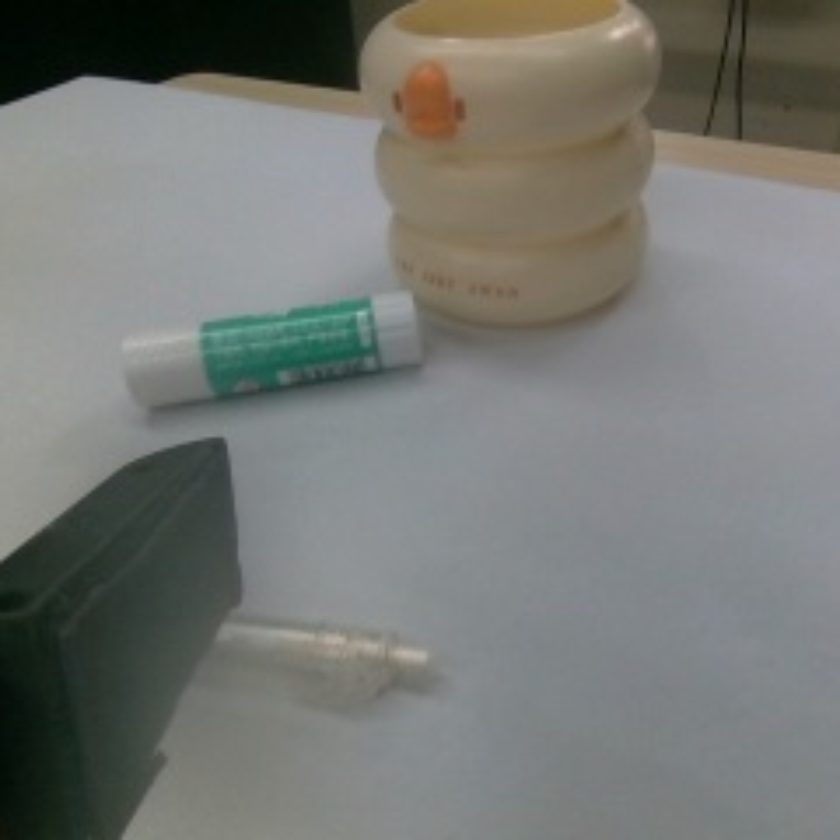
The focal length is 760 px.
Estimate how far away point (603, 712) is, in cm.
16.4
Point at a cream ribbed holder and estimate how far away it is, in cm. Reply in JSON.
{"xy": [505, 82], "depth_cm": 22.3}
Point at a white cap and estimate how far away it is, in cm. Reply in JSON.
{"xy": [393, 306], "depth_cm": 25.4}
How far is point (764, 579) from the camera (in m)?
0.19
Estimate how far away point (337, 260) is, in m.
0.33
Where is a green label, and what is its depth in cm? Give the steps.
Position in the image: (306, 344)
Endpoints: (204, 361), (373, 336)
Span in pixels = √((373 − 204)² + (361 − 336)²) = 171 px
Real span ≈ 5.5 cm
Depth = focal length × real span / span in pixels = 760 × 5.5 / 171 = 24.4 cm
